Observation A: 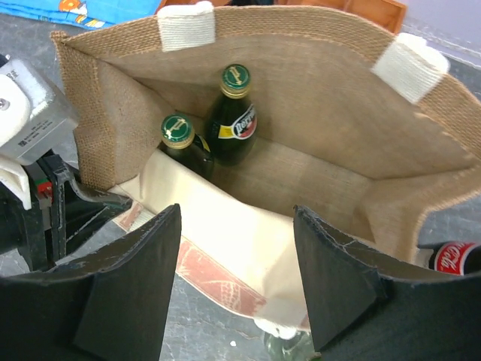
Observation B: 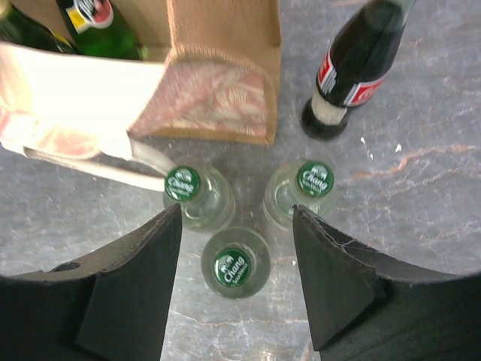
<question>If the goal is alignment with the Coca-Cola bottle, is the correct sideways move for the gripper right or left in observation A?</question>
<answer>right</answer>
